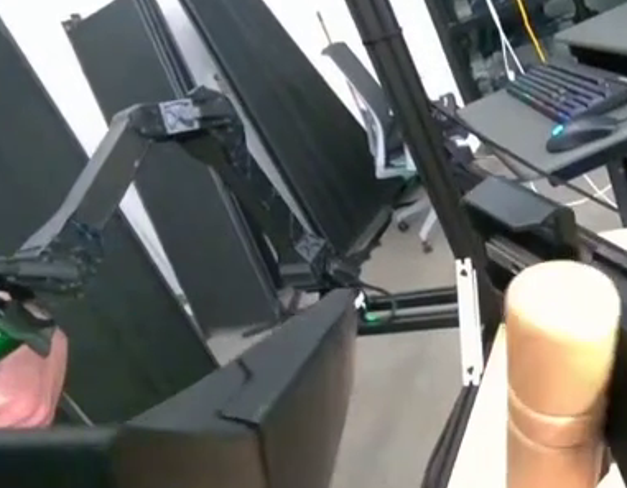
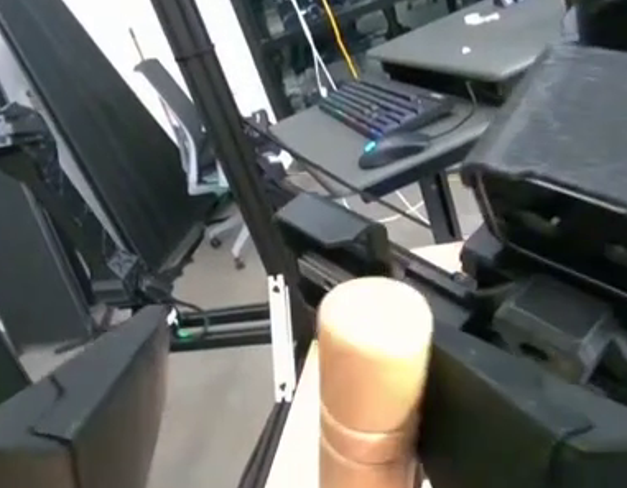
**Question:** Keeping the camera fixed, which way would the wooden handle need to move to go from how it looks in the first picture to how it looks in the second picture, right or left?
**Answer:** left

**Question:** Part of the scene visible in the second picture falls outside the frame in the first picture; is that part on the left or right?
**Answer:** right

